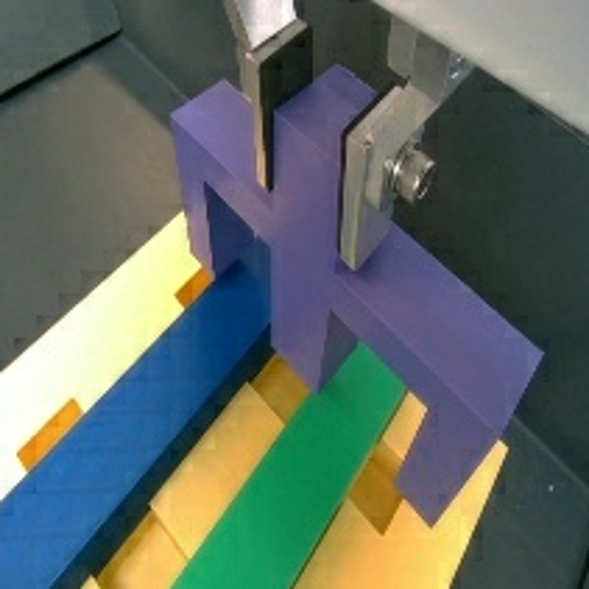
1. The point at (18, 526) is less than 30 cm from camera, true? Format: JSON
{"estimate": true}
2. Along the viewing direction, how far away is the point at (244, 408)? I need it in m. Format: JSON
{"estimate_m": 0.241}
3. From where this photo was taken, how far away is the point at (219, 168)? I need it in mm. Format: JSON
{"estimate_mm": 177}
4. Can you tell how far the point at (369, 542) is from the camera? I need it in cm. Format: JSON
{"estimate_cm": 21.9}
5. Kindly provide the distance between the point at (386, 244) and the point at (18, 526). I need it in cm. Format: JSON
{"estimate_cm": 17.2}
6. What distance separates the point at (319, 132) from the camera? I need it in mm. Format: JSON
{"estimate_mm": 134}
